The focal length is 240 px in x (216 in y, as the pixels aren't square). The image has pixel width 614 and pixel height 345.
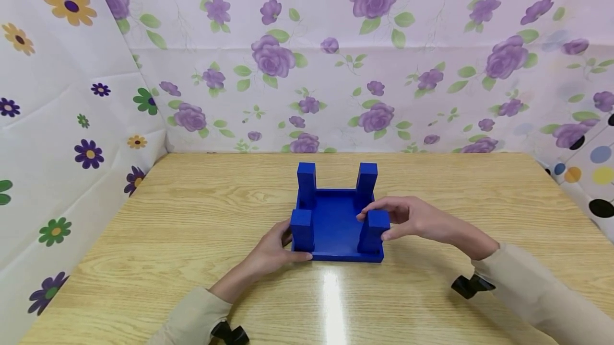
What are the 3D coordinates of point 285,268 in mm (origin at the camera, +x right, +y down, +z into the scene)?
(-43, 192, 428)

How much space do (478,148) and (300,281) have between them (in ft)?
1.920

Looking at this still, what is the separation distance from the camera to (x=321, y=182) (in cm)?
55.0

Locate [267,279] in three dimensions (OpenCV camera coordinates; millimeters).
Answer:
(-74, 208, 415)

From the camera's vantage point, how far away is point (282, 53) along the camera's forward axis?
0.468 metres

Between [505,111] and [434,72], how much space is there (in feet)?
0.730

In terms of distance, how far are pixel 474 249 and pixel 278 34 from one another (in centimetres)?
50.8

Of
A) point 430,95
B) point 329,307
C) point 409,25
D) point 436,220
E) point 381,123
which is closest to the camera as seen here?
point 436,220

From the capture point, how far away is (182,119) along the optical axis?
22.84 inches

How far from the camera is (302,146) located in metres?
0.643

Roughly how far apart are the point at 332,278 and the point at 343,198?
0.186m

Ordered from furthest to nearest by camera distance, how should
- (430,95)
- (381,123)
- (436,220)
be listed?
1. (381,123)
2. (430,95)
3. (436,220)

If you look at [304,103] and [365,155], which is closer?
[304,103]

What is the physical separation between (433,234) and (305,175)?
228 millimetres

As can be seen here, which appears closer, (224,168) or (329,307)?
(329,307)

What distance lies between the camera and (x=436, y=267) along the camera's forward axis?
1.388ft

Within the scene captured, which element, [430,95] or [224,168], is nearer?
[430,95]

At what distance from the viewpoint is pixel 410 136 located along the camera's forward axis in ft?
2.001

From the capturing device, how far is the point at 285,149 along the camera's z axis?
64.8 centimetres

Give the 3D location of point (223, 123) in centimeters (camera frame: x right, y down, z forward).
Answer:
(-21.3, -13.8, 59.0)

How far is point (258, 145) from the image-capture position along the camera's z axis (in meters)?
0.638

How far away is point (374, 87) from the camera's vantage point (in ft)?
1.696

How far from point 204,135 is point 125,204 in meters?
0.253
